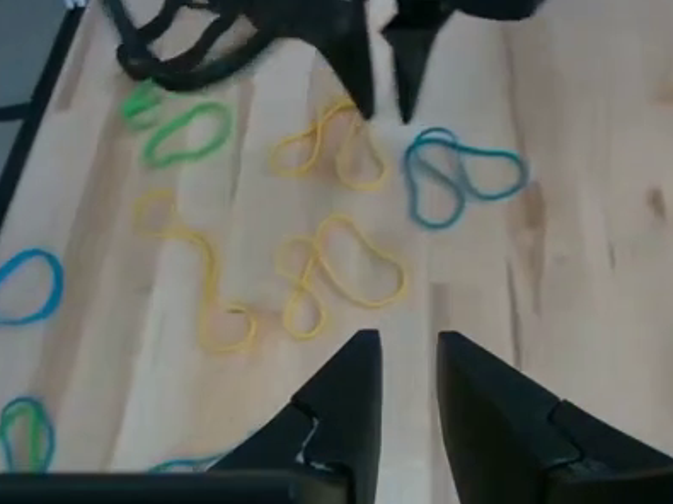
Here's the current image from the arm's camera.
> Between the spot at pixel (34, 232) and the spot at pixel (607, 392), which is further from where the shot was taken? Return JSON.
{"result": "spot at pixel (34, 232)"}
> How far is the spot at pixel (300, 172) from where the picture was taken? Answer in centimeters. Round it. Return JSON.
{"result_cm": 37}
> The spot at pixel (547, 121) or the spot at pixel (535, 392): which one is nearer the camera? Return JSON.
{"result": "spot at pixel (535, 392)"}
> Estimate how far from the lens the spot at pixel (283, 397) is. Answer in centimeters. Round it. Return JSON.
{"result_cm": 31}
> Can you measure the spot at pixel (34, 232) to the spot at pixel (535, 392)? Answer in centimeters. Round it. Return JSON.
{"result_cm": 42}
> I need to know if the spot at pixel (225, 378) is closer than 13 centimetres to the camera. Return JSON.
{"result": false}
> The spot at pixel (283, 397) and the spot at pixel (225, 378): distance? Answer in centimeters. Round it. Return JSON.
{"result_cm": 4}
